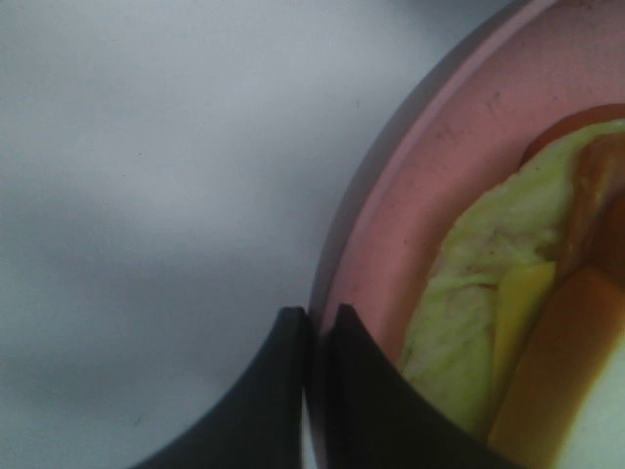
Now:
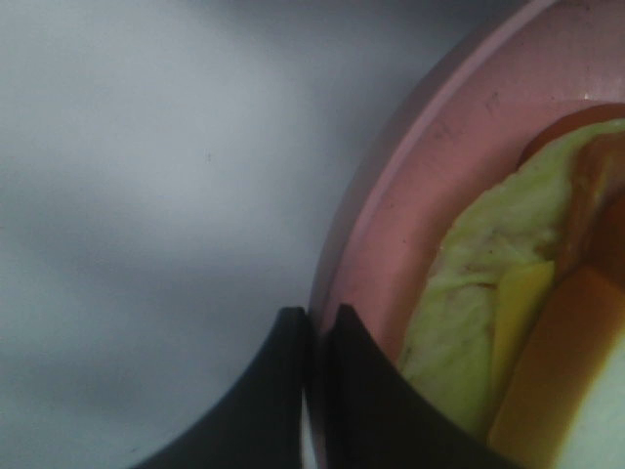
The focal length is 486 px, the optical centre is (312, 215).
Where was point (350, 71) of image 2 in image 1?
[477, 18]
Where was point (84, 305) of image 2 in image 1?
[258, 233]
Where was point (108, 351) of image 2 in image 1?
[275, 275]
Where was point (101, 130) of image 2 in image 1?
[276, 74]
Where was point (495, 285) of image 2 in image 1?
moved
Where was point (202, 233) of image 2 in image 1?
[352, 169]
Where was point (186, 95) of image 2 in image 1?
[343, 41]
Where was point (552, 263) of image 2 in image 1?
moved
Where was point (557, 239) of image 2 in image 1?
moved
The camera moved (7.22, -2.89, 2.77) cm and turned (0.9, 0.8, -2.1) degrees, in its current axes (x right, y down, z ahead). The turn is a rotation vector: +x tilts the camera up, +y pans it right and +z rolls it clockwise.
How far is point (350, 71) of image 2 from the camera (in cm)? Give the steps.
Same point in image 1: (477, 18)
Lens distortion: small
Corrected for the turn = (477, 18) rotated by (-0.9, -0.8, 2.1) degrees = (475, 34)
Shift in x = 475 - 350 = 125 px
Pixels from centre = 475 - 312 = 163 px
Depth = (focal length * move right - pixels from centre * move ahead) / shift = (486 * 7.22 - 163 * 2.77) / 125 = (3508.92 - 451.51) / 125 = 3057.41 / 125 = 24.5 cm
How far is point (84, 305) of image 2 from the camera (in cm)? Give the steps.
Same point in image 1: (258, 233)
Lens distortion: small
Corrected for the turn = (258, 233) rotated by (-0.9, -0.8, 2.1) degrees = (250, 239)
Shift in x = 250 - 84 = 166 px
Pixels from centre = 250 - 312 = -62 px
Depth = (focal length * move right - pixels from centre * move ahead) / shift = (486 * 7.22 - (-62) * 2.77) / 166 = (3508.92 - (-171.74)) / 166 = 3680.66 / 166 = 22.2 cm
